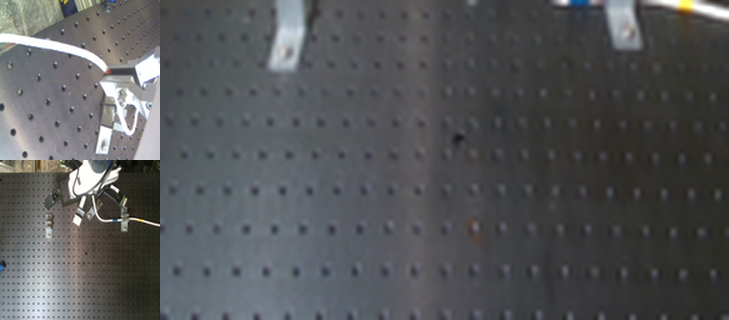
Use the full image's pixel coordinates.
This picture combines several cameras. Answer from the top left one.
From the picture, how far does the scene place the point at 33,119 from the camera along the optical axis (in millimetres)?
143

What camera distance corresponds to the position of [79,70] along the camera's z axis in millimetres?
182

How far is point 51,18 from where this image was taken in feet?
0.98

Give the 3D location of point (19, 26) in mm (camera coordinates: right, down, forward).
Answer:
(-128, -86, 256)

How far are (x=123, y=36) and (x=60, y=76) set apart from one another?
0.15m

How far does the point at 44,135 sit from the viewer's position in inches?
5.91

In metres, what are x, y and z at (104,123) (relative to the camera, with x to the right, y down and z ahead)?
(0.041, 0.052, 0.203)

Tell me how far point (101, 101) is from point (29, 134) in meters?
0.12

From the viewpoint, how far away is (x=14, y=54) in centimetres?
13.2

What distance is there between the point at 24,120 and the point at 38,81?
37 millimetres

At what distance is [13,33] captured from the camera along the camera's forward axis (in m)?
0.25

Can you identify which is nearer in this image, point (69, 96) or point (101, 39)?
point (69, 96)

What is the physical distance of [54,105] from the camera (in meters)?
0.16

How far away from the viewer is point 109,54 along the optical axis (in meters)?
0.22

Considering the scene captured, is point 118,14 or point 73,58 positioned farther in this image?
point 118,14

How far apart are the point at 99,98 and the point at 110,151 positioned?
0.264 feet
